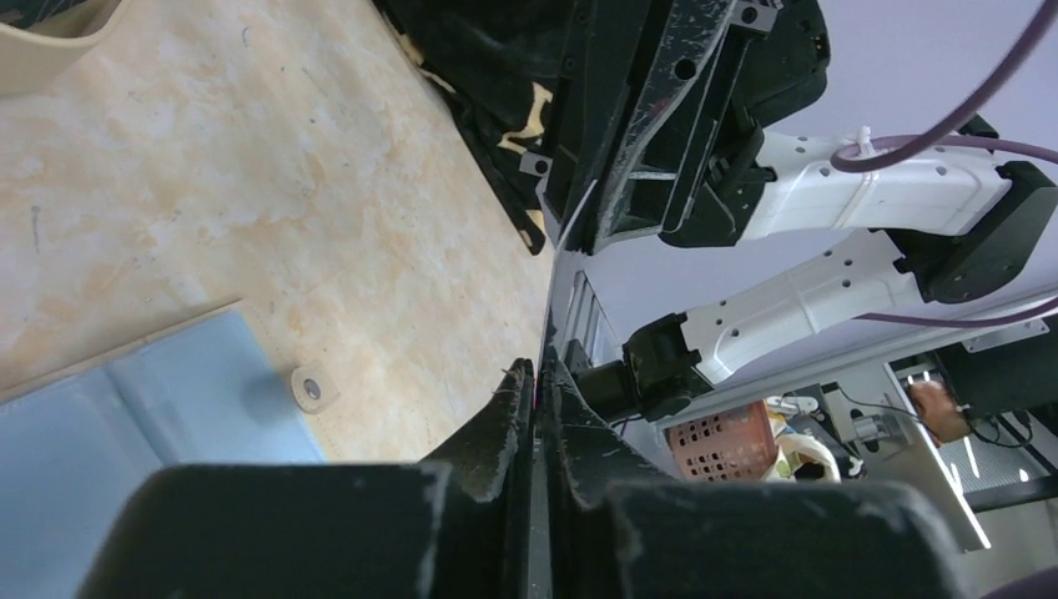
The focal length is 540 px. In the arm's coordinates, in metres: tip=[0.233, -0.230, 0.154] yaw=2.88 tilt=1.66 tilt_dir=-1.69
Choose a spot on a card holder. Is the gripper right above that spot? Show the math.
Card holder: pixel (137, 412)
Where the gripper would land: (204, 508)
Gap right in the image ≈ -0.039 m
Gap up in the image ≈ 0.017 m
Image right, in the arm's axes = (cos(yaw), sin(yaw)) = (cos(2.88), sin(2.88)) = (-0.966, 0.259)
Image up, in the arm's axes = (-sin(yaw), cos(yaw)) = (-0.259, -0.966)
Move = gap right × image right + gap up × image up = -0.039 × (-0.966, 0.259) + 0.017 × (-0.259, -0.966) = (0.033, -0.027) m
New position = tip + move = (0.233, -0.230) + (0.033, -0.027) = (0.266, -0.257) m
Length of the move = √(0.033² + (-0.027)²) = 0.043 m
Lined up (within 0.02 m)? 0.043 ≥ 0.02, so no
